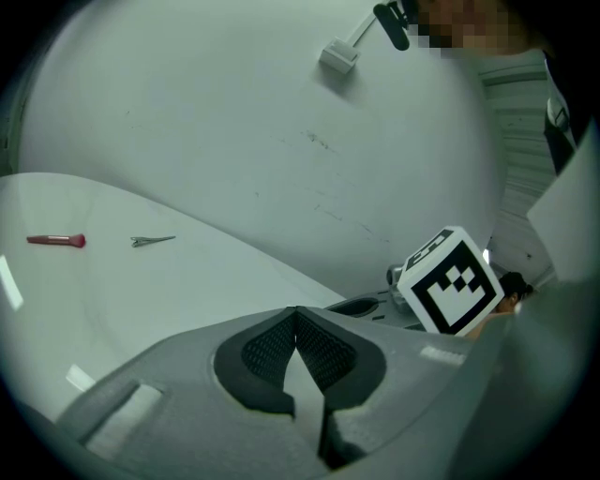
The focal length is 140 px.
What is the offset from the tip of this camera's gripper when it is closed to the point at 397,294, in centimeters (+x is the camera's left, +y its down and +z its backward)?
(-8.2, -0.1, -0.1)

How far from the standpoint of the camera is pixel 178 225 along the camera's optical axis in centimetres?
28.5

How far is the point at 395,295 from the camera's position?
0.112 metres

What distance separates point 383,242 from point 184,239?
0.566 m

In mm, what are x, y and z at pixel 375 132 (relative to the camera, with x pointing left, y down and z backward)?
(-201, -282, -297)

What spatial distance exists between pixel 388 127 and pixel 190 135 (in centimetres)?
50.5

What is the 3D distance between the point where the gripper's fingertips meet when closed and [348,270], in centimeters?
36.7

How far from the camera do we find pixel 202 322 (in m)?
0.169

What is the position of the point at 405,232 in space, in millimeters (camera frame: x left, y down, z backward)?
(-378, -21, -437)

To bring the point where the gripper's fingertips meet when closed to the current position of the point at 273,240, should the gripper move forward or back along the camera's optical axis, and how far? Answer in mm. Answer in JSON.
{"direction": "forward", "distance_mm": 247}

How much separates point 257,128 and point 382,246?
1.600 feet

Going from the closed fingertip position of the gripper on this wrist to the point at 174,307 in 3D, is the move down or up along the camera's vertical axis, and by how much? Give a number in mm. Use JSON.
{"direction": "down", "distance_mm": 51}

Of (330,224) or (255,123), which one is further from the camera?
(330,224)

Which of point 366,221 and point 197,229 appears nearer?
point 197,229

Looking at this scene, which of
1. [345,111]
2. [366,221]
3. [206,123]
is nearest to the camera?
[206,123]

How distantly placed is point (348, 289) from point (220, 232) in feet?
1.453

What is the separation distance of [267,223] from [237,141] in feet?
0.665

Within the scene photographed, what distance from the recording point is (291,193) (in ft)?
1.062

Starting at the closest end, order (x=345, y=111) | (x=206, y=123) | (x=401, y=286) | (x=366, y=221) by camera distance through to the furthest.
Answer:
(x=401, y=286) < (x=206, y=123) < (x=345, y=111) < (x=366, y=221)

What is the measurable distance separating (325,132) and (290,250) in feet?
1.012

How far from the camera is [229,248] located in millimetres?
318

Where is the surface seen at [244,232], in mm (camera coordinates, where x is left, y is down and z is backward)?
(137, -17, -336)

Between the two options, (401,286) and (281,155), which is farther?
(281,155)

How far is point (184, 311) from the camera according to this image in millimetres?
164

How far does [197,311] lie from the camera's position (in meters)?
0.178

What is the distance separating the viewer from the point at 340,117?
27.2cm

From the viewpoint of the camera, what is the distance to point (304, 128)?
273 millimetres
